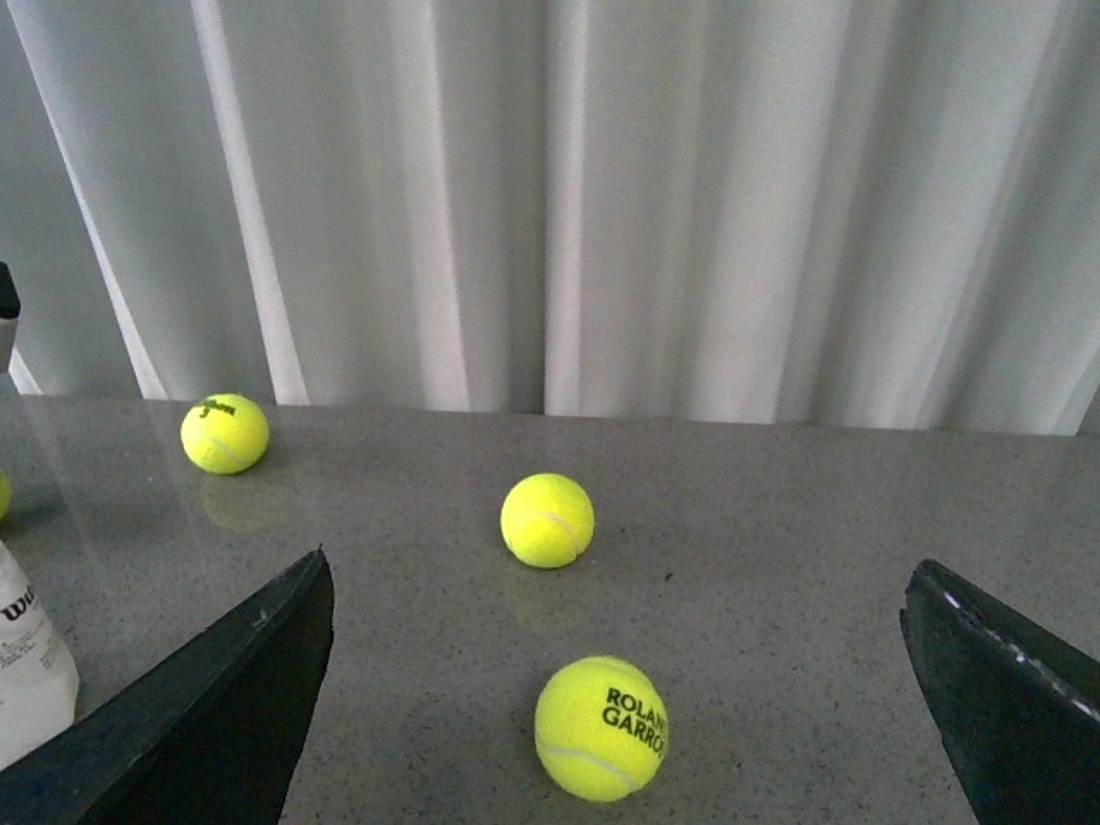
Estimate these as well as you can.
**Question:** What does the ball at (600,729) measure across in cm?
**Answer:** 6.6 cm

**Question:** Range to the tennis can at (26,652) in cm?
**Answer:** 32.9 cm

